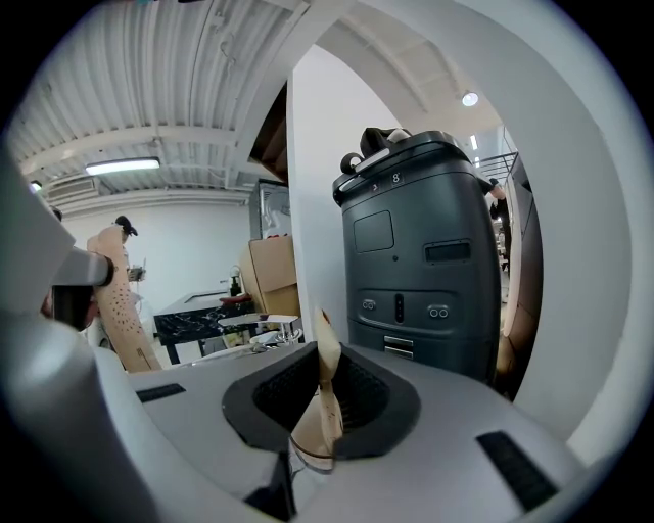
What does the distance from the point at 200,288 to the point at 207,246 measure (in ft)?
2.60

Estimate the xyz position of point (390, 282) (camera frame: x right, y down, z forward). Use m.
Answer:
(0.194, 0.055, 0.457)

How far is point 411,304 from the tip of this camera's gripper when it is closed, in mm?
397

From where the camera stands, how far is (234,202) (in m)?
2.74

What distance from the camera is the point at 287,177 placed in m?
2.13

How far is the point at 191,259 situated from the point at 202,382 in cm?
331.1

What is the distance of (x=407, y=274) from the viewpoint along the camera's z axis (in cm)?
41.5

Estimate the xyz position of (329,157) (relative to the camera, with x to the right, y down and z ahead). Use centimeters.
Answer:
(0.9, -65.7, 83.4)

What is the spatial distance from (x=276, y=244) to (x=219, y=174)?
105.12 inches

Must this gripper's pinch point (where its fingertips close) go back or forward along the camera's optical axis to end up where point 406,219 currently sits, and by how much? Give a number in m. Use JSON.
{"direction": "forward", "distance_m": 0.299}

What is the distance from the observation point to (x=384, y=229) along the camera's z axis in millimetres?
459

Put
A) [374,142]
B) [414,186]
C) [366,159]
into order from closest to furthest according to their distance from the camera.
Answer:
[414,186] → [366,159] → [374,142]

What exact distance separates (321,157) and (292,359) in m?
0.99

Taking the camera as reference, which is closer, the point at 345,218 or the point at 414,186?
the point at 414,186

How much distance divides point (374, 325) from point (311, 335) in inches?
14.14

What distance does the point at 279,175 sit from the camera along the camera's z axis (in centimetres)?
206.6

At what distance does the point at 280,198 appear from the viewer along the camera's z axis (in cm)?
154.2

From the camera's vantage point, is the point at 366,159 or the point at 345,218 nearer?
the point at 366,159

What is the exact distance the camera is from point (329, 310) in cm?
76.8

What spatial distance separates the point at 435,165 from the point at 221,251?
3.28 meters

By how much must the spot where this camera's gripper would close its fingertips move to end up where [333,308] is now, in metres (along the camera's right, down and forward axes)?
(0.036, 0.176, 0.675)

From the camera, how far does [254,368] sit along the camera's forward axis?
6.5 cm

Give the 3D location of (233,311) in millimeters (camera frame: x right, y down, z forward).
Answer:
(-473, 231, 685)

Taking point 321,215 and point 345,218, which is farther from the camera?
point 321,215

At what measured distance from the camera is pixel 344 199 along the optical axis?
1.948 feet

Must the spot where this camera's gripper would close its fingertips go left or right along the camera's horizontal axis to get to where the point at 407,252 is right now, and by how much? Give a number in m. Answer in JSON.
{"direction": "right", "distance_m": 0.233}

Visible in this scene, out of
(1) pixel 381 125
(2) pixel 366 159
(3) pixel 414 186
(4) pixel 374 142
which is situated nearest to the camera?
(3) pixel 414 186
